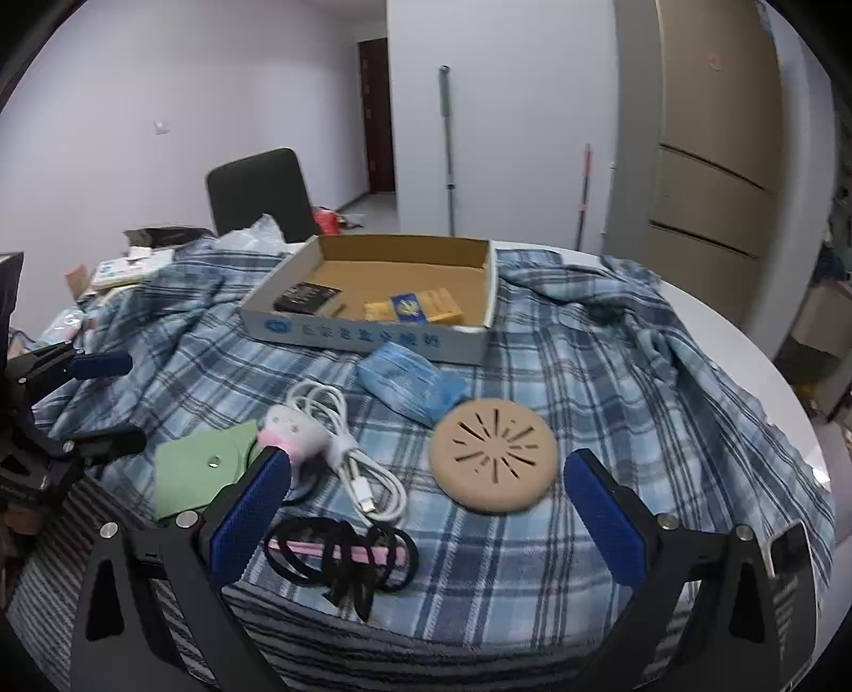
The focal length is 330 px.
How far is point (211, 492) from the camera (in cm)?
16.7
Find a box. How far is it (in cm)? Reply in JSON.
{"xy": [371, 268], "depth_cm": 41.5}
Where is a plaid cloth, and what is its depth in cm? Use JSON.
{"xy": [519, 594], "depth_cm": 13.2}
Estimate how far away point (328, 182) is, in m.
2.97
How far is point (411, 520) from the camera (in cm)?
17.2
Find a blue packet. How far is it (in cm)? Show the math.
Position in the image: (398, 376)
Opposite edges: (362, 359), (453, 407)
Size in the image = √((453 - 362)² + (407 - 359)²) = 103 px
Actual size ≈ 7.6 cm
Distance from the camera = focal length × actual size / size in the image = 330 × 7.6 / 103 = 24.3 cm
